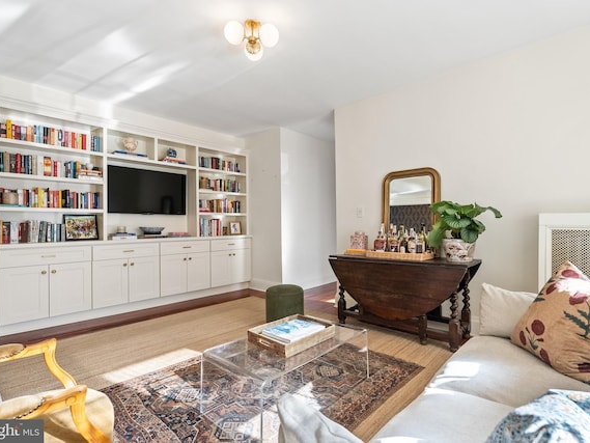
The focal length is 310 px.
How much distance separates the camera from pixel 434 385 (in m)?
1.19

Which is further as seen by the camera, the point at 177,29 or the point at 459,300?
the point at 459,300

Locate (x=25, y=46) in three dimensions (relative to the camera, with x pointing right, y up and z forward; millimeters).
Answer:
(-2102, 1370, 2521)

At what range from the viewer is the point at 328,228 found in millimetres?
5435

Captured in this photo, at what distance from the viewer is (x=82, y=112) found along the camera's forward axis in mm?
3499

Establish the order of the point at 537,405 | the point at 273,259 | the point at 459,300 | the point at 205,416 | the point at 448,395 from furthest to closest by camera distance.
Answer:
the point at 273,259 > the point at 459,300 > the point at 205,416 > the point at 448,395 > the point at 537,405

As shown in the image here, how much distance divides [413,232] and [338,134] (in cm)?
159

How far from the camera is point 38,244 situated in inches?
121

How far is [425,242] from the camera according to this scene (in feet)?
9.50

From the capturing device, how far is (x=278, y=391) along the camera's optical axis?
6.31 ft

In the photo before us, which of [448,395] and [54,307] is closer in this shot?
[448,395]

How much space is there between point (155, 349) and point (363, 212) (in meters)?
2.41

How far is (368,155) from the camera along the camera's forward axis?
3.49m

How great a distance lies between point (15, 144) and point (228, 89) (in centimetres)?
213

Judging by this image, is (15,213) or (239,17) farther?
(15,213)

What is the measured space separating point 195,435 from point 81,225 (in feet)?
9.69

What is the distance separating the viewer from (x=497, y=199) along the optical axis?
2.65 metres

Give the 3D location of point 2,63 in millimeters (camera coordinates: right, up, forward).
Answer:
(-2537, 1371, 2812)

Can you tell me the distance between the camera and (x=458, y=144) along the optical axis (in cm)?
287

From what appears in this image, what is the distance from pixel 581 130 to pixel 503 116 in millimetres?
537

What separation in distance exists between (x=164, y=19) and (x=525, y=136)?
2.86 m

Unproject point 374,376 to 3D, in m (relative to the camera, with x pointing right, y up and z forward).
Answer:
(0.52, -1.00, 2.02)

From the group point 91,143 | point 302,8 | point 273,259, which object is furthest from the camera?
point 273,259
